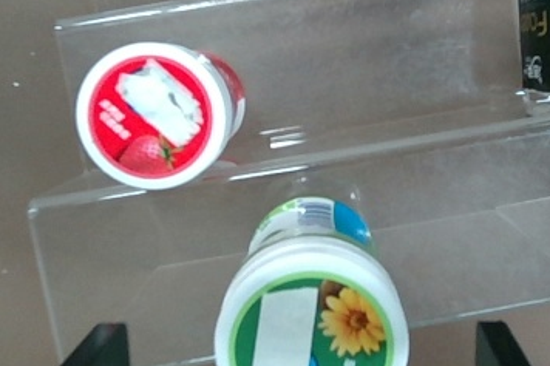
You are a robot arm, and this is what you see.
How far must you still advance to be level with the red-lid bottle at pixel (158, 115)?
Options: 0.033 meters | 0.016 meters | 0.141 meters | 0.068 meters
0.068 meters
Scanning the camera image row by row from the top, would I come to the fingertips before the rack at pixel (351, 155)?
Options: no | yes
no
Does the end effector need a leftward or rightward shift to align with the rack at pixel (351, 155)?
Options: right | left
right
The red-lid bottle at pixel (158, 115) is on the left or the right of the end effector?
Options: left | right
left
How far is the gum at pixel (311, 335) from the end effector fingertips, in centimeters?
0.6 centimeters
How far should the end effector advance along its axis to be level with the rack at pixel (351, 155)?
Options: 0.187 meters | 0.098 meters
0.098 meters
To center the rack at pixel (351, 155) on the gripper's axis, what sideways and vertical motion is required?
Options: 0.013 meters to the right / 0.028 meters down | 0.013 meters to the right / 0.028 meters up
0.013 meters to the right / 0.028 meters up
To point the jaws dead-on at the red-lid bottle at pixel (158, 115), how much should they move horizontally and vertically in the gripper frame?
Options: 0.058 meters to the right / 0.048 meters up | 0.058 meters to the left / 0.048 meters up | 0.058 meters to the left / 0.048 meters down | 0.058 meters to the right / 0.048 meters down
0.058 meters to the left / 0.048 meters up
